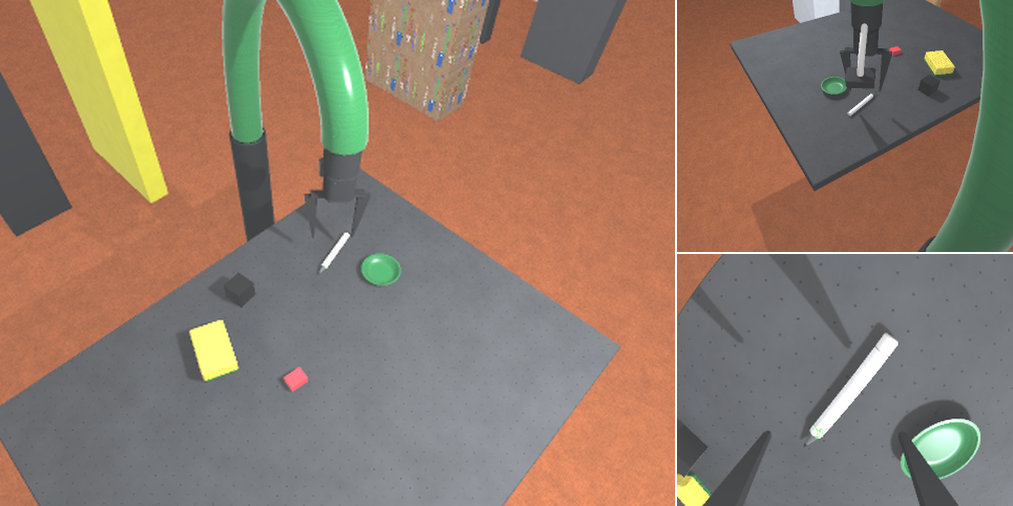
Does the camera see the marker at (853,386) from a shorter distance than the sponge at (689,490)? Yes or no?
yes

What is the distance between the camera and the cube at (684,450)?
180 mm

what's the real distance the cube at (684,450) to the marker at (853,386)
200 mm

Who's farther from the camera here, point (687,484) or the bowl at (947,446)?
point (687,484)

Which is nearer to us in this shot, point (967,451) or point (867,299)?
point (867,299)

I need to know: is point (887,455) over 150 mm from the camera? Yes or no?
yes

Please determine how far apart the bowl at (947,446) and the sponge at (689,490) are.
330 mm

